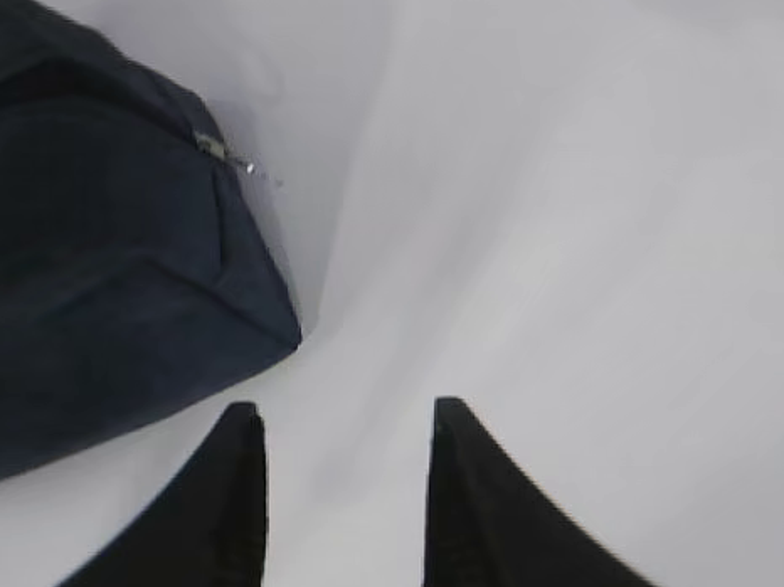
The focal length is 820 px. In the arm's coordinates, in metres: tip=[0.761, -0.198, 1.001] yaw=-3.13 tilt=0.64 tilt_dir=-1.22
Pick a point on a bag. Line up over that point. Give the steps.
Bag: pixel (9, 214)
Where the gripper would land: (459, 434)
Error right in the picture ≈ -0.112 m
Error up in the picture ≈ 0.063 m
Picture right, in the arm's axes = (cos(yaw), sin(yaw)) = (cos(-3.13), sin(-3.13)) = (-1.000, -0.012)
Picture up, in the arm's axes = (-sin(yaw), cos(yaw)) = (0.012, -1.000)
Move = error right × picture right + error up × picture up = -0.112 × (-1.000, -0.012) + 0.063 × (0.012, -1.000) = (0.113, -0.062) m
New position = tip + move = (0.761, -0.198) + (0.113, -0.062) = (0.874, -0.260) m
Distance to move = √(0.113² + (-0.062)²) = 0.129 m
Lined up before the move (within 0.02 m)? 0.129 ≥ 0.02, so no
